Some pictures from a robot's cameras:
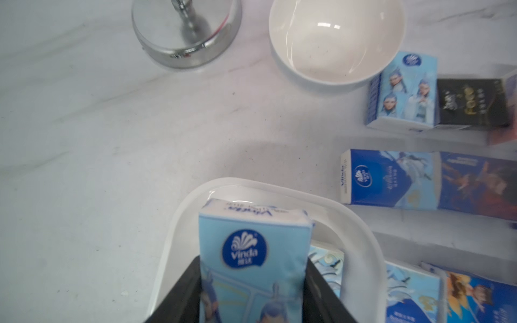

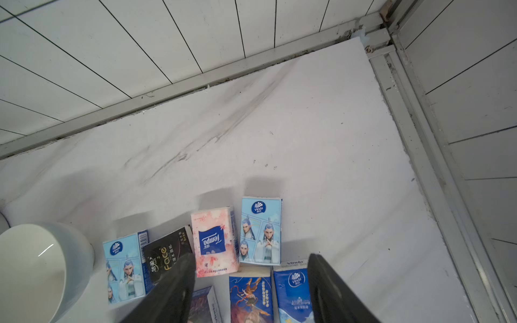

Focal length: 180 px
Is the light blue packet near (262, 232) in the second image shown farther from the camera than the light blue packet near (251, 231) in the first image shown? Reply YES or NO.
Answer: YES
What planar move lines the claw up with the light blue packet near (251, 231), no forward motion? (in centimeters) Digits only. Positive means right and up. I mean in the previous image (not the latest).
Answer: -0.1, 3.3
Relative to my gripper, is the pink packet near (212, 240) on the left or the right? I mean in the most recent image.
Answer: left
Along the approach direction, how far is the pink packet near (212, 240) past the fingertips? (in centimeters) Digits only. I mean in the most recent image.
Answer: 9.7
